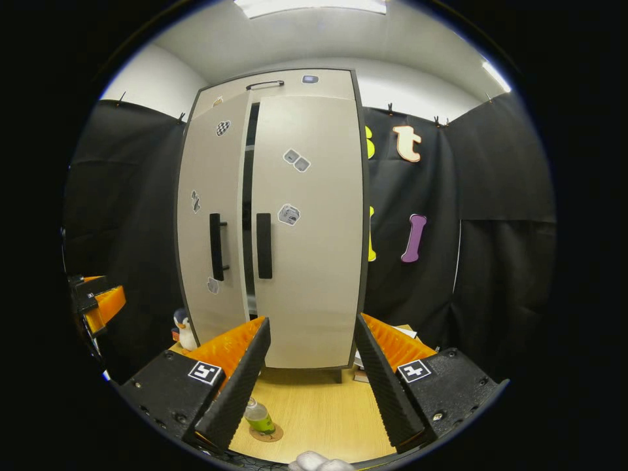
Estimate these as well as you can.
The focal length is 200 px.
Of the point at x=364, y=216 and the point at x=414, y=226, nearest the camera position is the point at x=364, y=216.
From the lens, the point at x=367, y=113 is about 929 millimetres away.
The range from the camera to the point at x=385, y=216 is 963 millimetres.
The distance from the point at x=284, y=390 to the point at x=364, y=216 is 627 millimetres.
